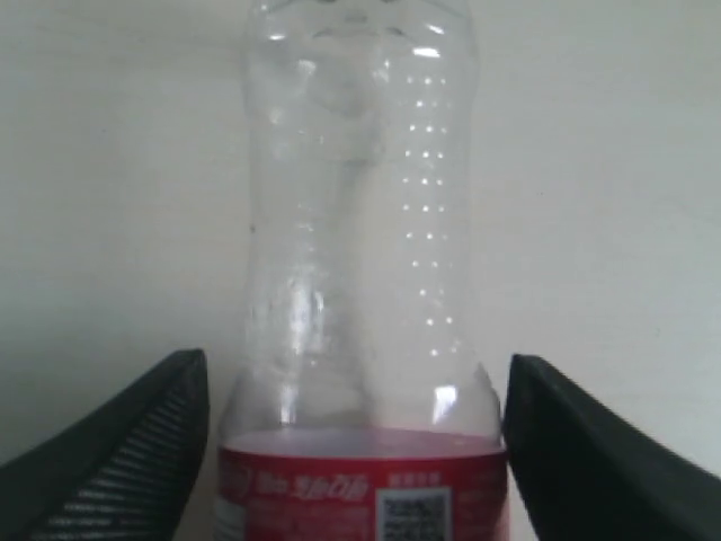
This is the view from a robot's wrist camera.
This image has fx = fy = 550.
Tell me how far the end effector's fingertips are from the bottle at (361, 259). (in mm) Digits only.
56
